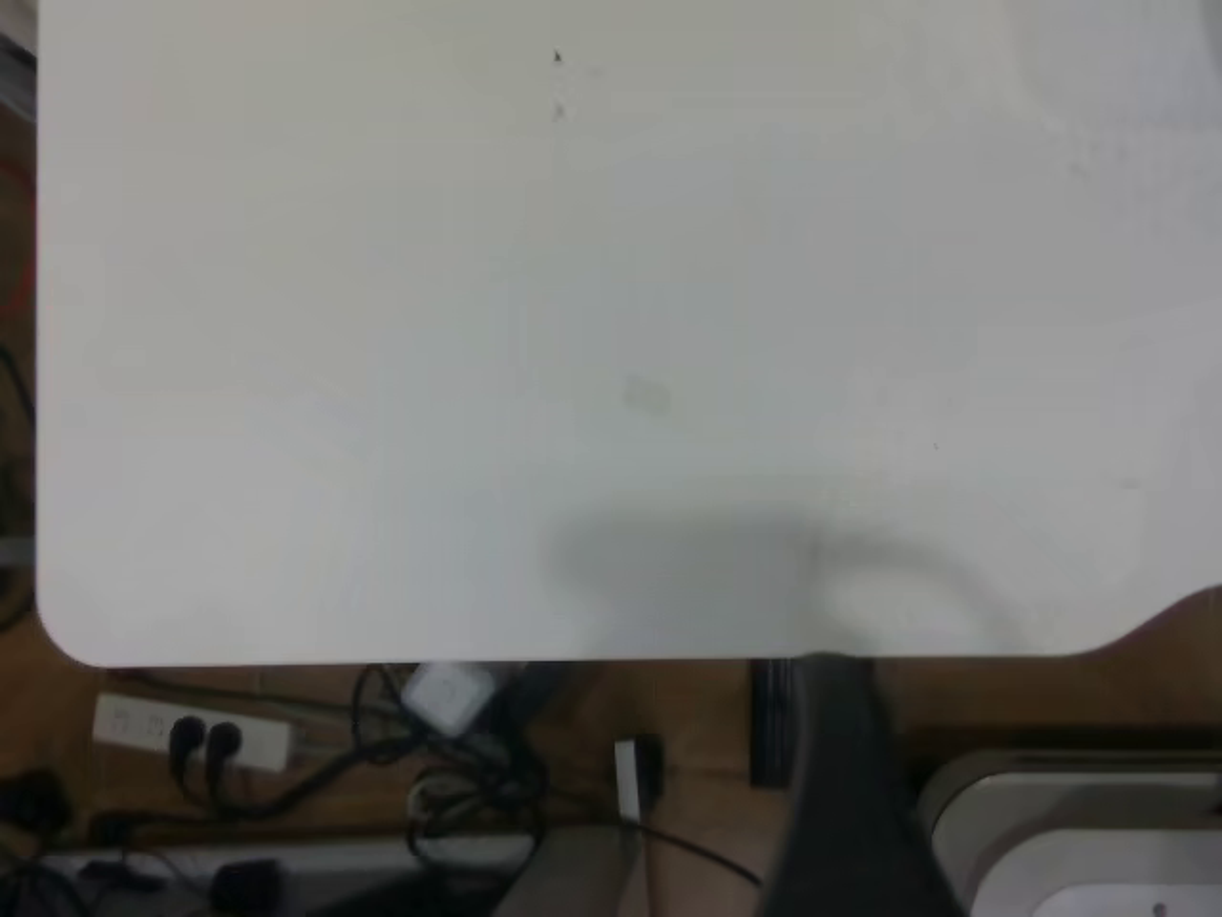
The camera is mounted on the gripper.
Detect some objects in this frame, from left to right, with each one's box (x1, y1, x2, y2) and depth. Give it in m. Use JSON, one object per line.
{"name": "black power plug", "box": [0, 770, 73, 839], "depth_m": 1.354}
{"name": "black cable", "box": [0, 846, 92, 917], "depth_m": 1.316}
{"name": "black cable", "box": [90, 736, 420, 846], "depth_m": 1.340}
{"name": "white power strip", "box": [92, 693, 292, 772], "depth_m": 1.336}
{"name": "black power plug", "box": [168, 716, 206, 785], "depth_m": 1.323}
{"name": "black power plug", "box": [204, 722, 242, 806], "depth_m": 1.314}
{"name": "white power adapter", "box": [401, 663, 498, 737], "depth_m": 1.189}

